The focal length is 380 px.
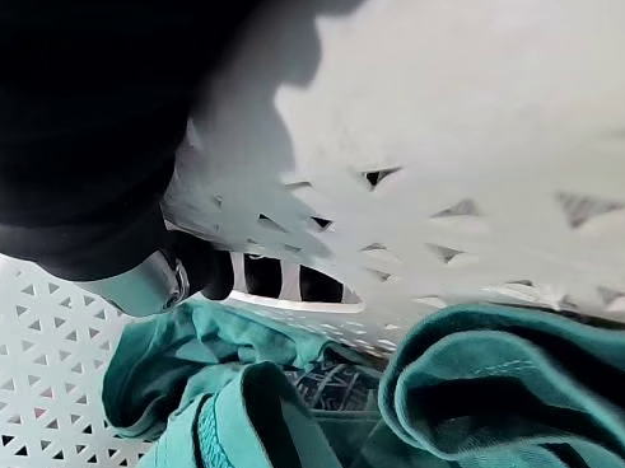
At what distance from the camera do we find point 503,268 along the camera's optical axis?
0.066m

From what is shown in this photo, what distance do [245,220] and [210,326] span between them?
5.27 inches

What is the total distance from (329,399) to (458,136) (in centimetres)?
14.8

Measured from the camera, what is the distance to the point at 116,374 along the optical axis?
0.667ft

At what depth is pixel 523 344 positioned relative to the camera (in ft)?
0.230

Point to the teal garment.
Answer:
(329,427)

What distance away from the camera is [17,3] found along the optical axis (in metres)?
0.035

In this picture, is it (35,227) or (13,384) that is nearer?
(35,227)

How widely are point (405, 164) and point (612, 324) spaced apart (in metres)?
0.047

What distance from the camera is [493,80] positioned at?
4.1 centimetres

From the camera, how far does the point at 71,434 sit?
0.202m

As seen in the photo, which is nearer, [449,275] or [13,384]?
[449,275]

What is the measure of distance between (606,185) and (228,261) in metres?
0.096

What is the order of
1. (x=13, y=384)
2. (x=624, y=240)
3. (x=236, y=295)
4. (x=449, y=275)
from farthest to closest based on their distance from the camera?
(x=13, y=384) → (x=236, y=295) → (x=449, y=275) → (x=624, y=240)

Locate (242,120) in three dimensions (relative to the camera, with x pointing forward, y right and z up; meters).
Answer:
(0.062, -0.011, 0.018)

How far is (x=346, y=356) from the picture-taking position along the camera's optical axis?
0.566ft

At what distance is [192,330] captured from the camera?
0.700 ft

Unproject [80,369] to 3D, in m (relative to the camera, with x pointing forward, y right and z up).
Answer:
(0.204, -0.124, -0.073)
